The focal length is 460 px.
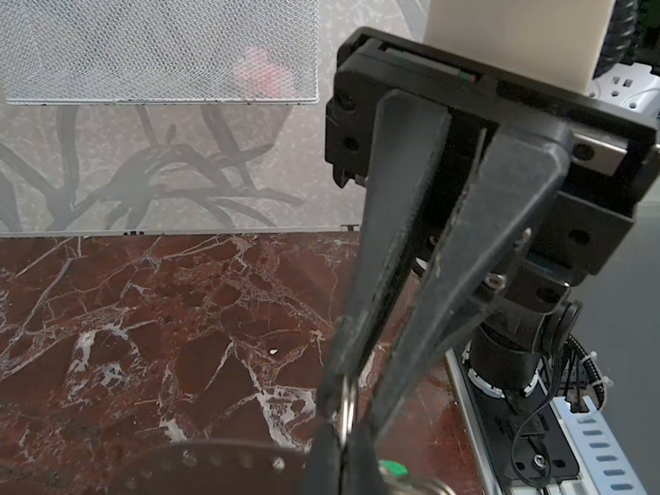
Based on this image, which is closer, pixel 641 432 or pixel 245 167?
pixel 641 432

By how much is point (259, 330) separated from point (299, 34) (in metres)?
0.320

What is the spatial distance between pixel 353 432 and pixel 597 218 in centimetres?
9.6

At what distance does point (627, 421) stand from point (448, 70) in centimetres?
43.7

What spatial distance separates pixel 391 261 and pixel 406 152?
0.096 ft

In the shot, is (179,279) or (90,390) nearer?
(90,390)

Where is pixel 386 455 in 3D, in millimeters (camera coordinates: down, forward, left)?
(164, 417, -50)

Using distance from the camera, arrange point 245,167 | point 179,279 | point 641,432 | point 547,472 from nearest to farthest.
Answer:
point 547,472 → point 641,432 → point 179,279 → point 245,167

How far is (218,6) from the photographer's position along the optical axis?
514 mm

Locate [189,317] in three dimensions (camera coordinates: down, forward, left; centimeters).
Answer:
(7.0, 53.2, 15.7)

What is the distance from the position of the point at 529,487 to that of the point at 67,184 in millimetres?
678

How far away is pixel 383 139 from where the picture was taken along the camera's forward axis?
0.413 feet

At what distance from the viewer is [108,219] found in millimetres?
719

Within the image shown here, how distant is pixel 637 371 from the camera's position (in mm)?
481

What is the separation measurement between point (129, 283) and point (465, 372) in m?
0.398

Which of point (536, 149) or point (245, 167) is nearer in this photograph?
point (536, 149)

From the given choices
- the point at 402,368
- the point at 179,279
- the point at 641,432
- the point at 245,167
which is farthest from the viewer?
the point at 245,167

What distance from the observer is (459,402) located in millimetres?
453

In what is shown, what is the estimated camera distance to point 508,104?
0.414 ft

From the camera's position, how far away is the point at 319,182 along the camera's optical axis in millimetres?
707

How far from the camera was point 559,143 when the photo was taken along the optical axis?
11.9 cm

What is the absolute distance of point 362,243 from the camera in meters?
0.117

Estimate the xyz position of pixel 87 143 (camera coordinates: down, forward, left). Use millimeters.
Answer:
(-141, 649, 343)
